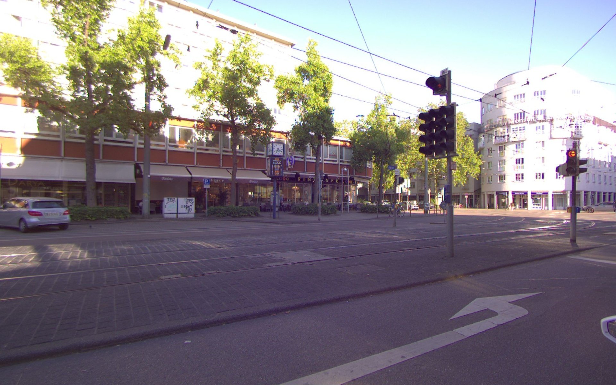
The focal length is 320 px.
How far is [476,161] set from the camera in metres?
62.2

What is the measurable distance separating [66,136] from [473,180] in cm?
7566

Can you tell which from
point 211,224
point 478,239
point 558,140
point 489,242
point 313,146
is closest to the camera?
point 489,242

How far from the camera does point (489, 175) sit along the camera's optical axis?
64202mm

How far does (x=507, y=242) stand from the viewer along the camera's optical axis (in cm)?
982

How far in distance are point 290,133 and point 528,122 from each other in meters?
50.5

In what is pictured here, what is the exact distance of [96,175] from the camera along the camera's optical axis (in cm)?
2254

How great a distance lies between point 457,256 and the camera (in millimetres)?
7246

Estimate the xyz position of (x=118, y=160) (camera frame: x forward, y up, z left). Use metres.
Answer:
(24.21, 2.55, 14.69)

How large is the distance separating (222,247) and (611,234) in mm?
14660

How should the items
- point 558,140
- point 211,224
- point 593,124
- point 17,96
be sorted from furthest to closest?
point 593,124 > point 558,140 > point 17,96 > point 211,224

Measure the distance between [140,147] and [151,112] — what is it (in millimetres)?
6839

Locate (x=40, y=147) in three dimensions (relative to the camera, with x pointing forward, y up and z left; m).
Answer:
(21.58, 3.12, 18.41)

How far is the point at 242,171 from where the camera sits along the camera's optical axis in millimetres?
28507

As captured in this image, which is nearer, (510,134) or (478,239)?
(478,239)

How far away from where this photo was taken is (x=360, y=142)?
107 ft

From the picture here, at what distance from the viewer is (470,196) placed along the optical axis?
7371 cm

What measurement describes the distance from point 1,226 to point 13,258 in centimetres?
1178

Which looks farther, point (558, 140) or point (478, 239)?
point (558, 140)

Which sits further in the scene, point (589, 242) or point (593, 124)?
point (593, 124)

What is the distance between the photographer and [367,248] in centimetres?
840

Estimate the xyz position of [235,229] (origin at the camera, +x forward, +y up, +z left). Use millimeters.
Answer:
(14845, -1548, 3505)

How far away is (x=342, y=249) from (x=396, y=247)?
162 centimetres
